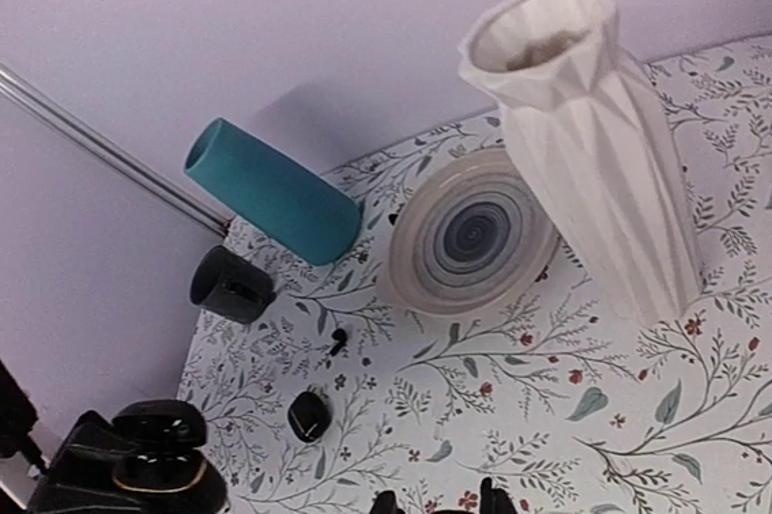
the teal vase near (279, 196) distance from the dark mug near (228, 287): 0.16 meters.
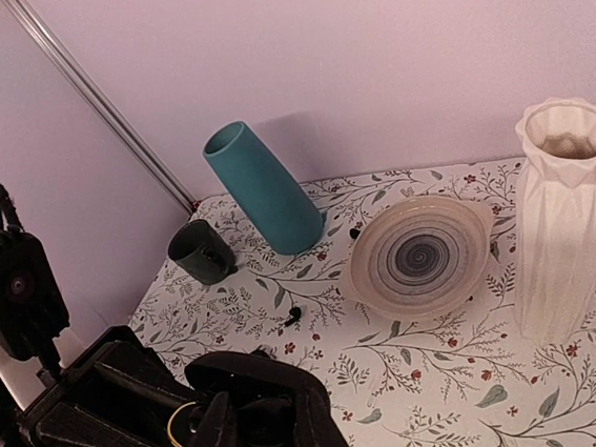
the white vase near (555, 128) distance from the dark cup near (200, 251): 0.50 meters.
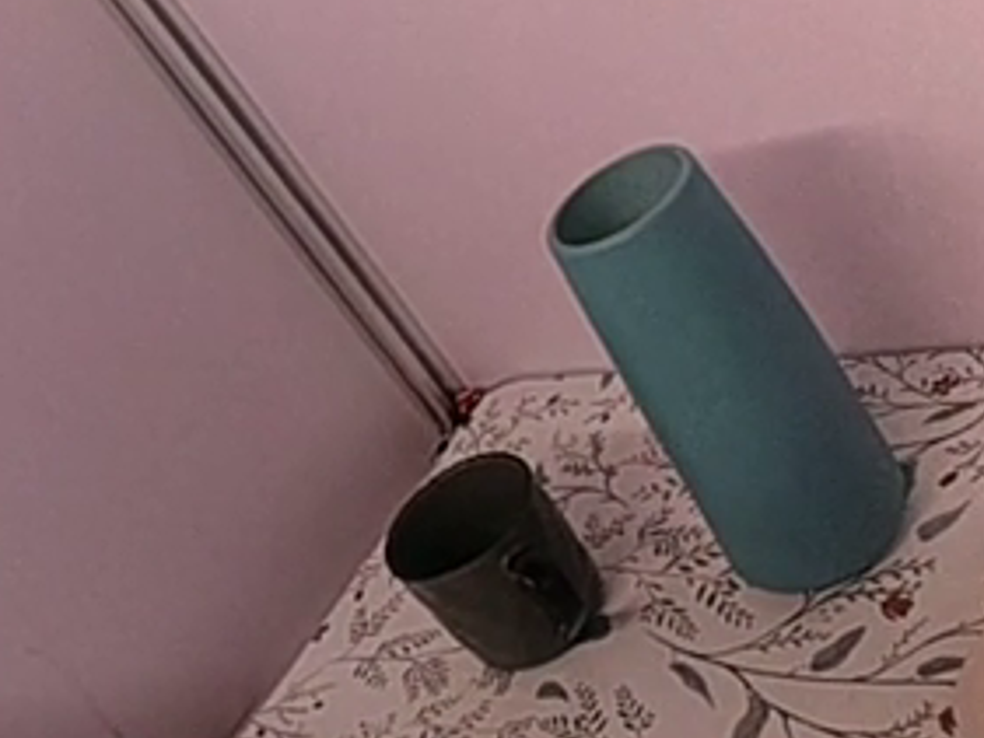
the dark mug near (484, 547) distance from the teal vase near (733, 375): 0.20 meters.
